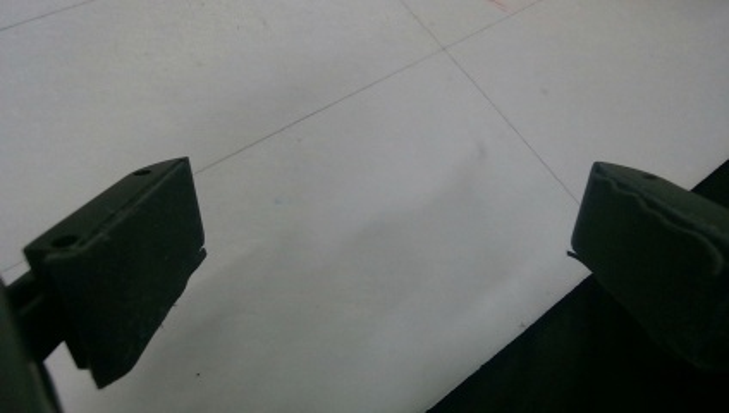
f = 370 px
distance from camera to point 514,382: 11.6 centimeters
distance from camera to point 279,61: 15.1 centimeters
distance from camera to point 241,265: 12.0 centimeters
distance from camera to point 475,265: 12.9 centimeters
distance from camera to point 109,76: 14.0 centimeters
